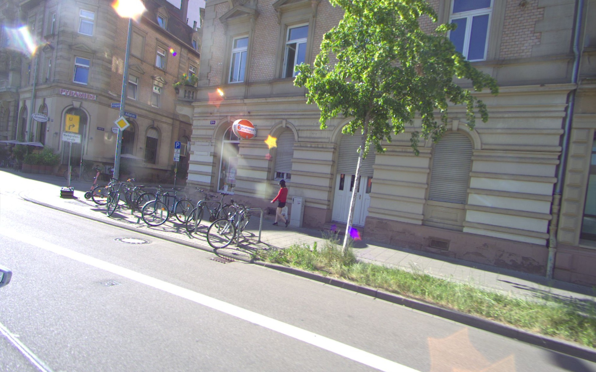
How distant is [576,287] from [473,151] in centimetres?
378

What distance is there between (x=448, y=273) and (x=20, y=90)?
35087 mm

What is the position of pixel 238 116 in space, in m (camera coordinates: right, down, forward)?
(-2.56, -3.17, 12.98)

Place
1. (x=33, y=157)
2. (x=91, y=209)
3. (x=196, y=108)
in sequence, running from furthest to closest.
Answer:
(x=33, y=157) > (x=196, y=108) > (x=91, y=209)

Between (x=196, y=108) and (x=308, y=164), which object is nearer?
(x=308, y=164)

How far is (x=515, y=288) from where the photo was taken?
6.24 meters

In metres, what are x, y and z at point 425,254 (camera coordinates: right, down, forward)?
(3.56, 1.62, 8.62)

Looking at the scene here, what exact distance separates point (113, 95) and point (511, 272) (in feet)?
90.0

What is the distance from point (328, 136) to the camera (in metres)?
10.7

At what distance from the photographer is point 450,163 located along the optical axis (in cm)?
905

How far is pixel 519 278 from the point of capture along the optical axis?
7.03 metres

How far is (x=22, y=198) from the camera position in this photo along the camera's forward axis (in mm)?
10415

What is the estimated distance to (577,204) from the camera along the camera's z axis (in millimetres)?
7177

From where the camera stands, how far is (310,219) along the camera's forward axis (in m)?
10.9

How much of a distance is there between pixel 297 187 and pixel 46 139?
23582 mm

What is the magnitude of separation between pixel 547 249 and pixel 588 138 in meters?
2.64

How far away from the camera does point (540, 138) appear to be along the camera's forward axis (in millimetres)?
7698

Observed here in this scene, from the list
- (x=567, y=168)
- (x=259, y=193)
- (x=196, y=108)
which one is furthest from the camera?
(x=196, y=108)

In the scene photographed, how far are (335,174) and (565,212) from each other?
6.29 m

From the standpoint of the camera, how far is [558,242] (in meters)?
7.36

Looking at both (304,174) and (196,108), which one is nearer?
(304,174)

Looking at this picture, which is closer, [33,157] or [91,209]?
[91,209]

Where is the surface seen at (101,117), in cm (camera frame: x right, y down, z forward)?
(-1509, -564, 2340)
